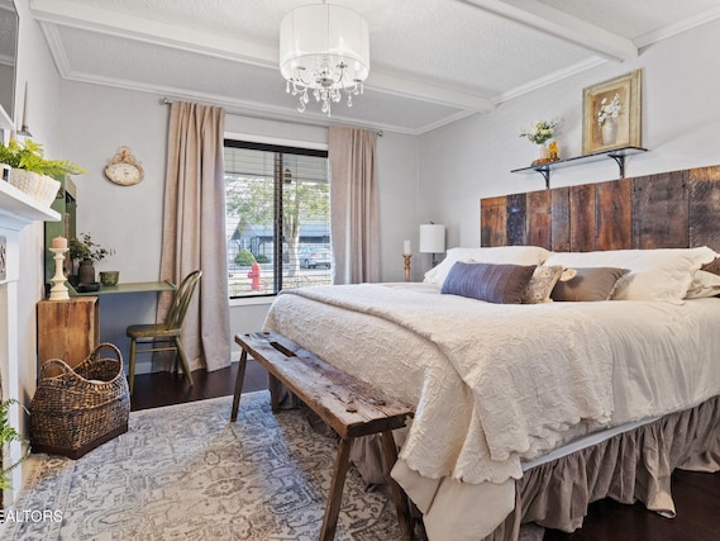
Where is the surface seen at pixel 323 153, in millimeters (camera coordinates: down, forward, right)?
(-1244, 4576, -394)

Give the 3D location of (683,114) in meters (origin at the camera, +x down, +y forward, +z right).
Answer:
(-0.98, 2.73, 2.03)

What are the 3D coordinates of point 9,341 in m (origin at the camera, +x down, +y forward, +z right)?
(0.29, 1.74, -1.44)

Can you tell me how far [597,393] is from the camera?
157cm

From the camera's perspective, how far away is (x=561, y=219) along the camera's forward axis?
3.36 m

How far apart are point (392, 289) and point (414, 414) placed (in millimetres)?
1426

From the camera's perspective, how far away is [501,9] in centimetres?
231

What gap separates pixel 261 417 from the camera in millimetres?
2691

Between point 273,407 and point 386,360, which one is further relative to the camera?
point 273,407

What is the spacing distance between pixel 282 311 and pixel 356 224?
196 centimetres

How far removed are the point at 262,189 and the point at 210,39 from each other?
1689mm

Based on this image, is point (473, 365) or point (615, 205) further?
point (615, 205)

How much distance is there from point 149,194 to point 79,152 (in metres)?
0.60

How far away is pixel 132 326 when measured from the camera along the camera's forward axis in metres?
3.57

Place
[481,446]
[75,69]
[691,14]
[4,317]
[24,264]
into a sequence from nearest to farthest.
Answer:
1. [481,446]
2. [4,317]
3. [24,264]
4. [691,14]
5. [75,69]

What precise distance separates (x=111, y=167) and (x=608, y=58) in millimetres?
3853

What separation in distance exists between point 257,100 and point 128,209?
151 cm

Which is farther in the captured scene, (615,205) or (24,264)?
(615,205)

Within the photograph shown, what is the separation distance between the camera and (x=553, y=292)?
2515mm

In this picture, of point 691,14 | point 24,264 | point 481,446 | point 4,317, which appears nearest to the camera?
point 481,446

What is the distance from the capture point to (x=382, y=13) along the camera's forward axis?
2575 millimetres

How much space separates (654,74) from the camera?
2.87 meters

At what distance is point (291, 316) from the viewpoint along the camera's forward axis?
8.70 feet
